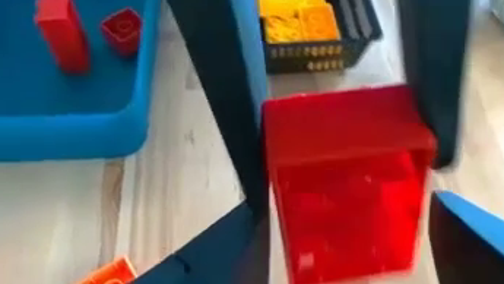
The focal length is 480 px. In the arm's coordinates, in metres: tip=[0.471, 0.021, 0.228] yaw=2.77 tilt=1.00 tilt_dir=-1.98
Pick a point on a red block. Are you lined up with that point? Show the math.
Red block: pixel (348, 138)
Spot straight below the gripper: (357, 210)
Offset right in the image ≈ -0.005 m
Offset up in the image ≈ 0.004 m
Image right, in the arm's axes = (cos(yaw), sin(yaw)) = (cos(2.77), sin(2.77)) = (-0.932, 0.363)
Image up, in the arm's axes = (-sin(yaw), cos(yaw)) = (-0.363, -0.932)
Move = offset right × image right + offset up × image up = -0.005 × (-0.932, 0.363) + 0.004 × (-0.363, -0.932) = (0.003, -0.006) m
Target = tip + move = (0.471, 0.021) + (0.003, -0.006) = (0.474, 0.015) m
Distance to move = √(0.003² + (-0.006)²) = 0.007 m
Lined up (within 0.02 m)? 0.007 < 0.02, so yes
